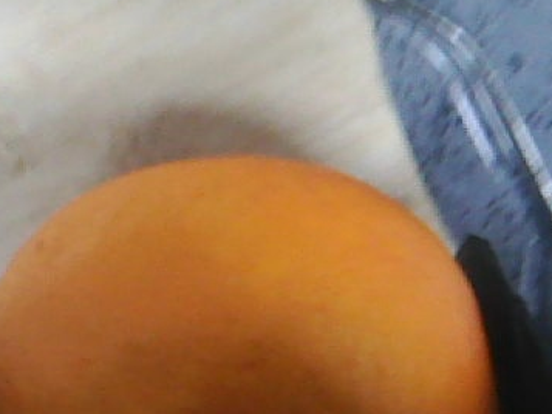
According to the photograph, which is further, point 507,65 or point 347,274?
point 507,65

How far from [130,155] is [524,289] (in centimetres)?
8.9

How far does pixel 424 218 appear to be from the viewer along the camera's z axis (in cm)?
15.4

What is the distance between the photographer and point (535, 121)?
16.7cm

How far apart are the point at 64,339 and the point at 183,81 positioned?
0.234ft

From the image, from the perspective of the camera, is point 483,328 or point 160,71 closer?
point 483,328

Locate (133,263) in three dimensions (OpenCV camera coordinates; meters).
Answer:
(-0.016, 0.006, 0.086)

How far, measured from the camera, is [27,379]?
84mm

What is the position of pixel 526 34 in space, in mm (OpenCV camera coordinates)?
(54, -37, 165)

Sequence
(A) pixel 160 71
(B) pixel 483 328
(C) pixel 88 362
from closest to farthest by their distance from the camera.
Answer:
(C) pixel 88 362, (B) pixel 483 328, (A) pixel 160 71

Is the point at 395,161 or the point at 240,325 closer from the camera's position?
the point at 240,325

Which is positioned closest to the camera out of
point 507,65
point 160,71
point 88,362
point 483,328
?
point 88,362

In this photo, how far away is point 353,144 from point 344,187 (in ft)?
0.16

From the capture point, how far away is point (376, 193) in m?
0.10

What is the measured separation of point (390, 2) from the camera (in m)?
0.16

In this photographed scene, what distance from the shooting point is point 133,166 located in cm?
14.4

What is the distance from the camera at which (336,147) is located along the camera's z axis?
14.9 centimetres

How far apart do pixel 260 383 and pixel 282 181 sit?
0.092 ft

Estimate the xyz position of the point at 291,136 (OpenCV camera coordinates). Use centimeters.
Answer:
(0.3, -1.4, 14.7)

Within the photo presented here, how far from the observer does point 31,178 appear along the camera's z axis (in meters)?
0.14

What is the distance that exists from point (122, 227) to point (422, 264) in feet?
0.12

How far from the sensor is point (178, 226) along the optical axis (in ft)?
0.29
